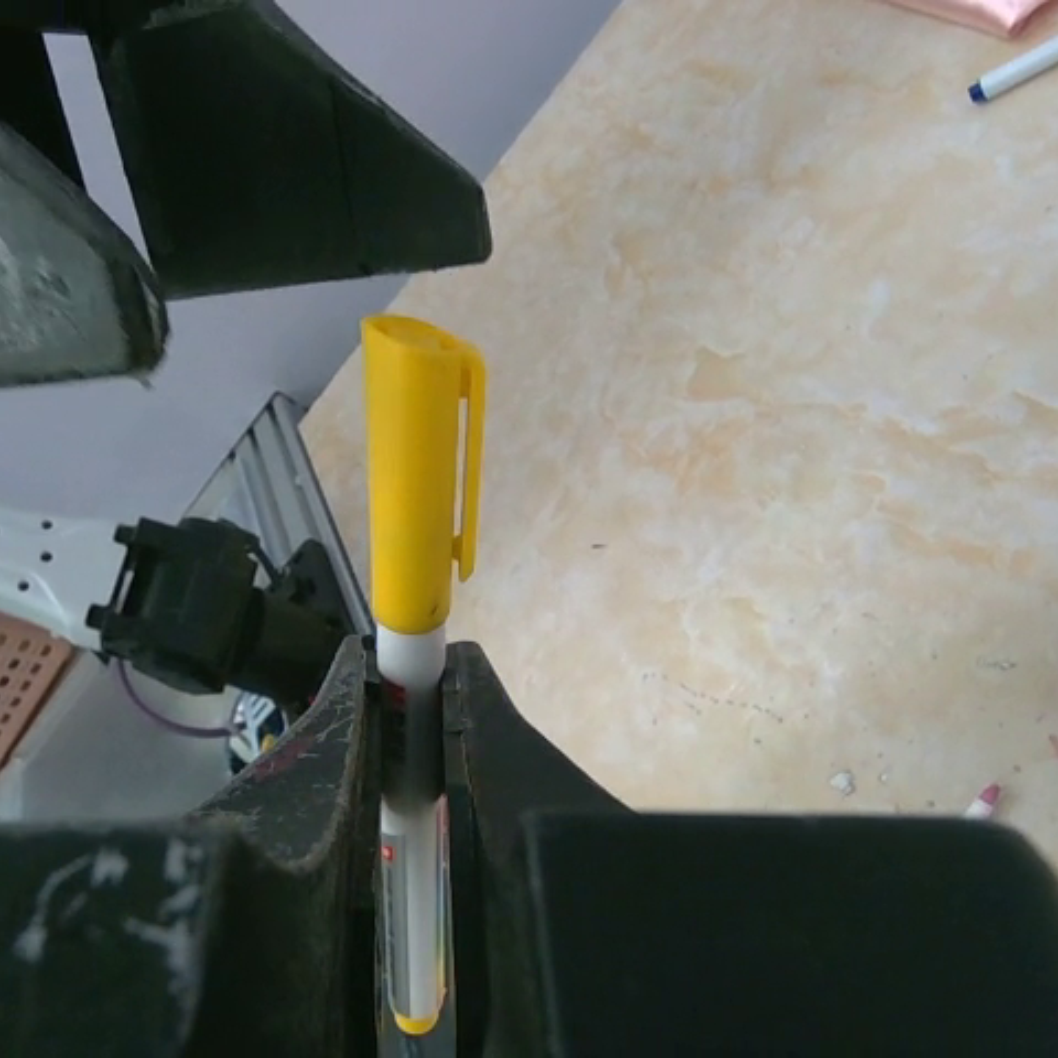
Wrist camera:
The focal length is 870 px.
At what distance from the camera does the yellow cap located at 422,373 appear, in cm?
Answer: Around 9.8 cm
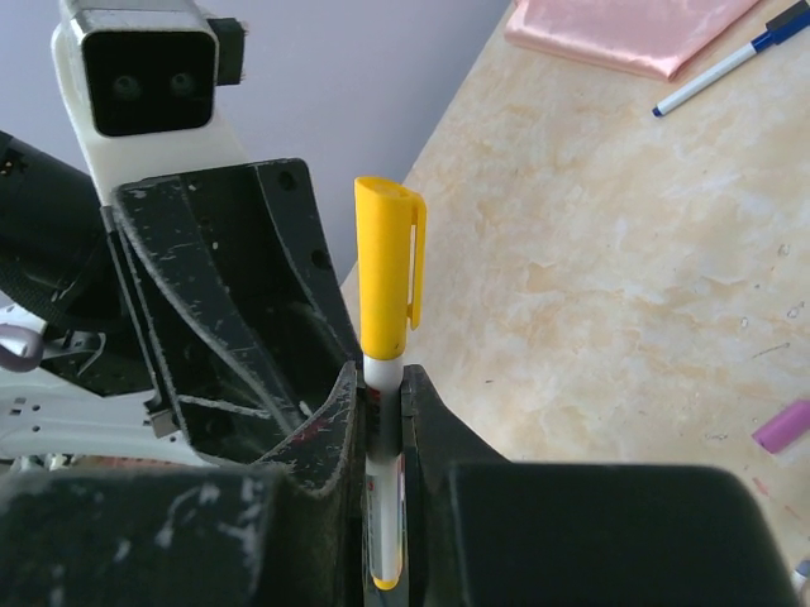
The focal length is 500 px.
At what distance from the camera does the yellow cap located at 392,209 appear, in cm?
Answer: Around 9.8 cm
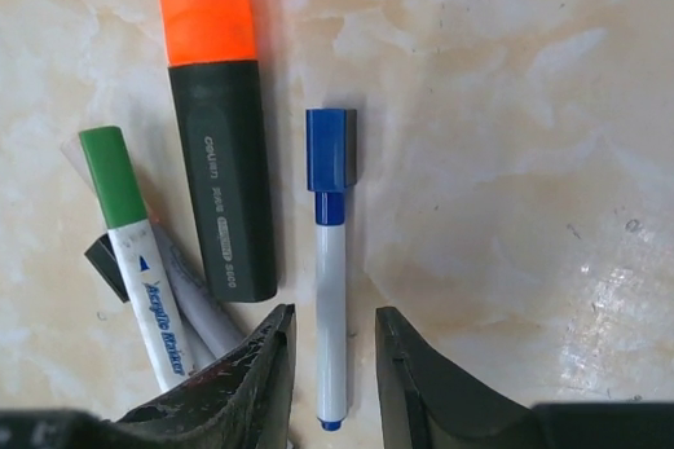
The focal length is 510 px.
At what distance from the camera does the green cap located at 105,149 appear, in cm?
Answer: Around 15.1 cm
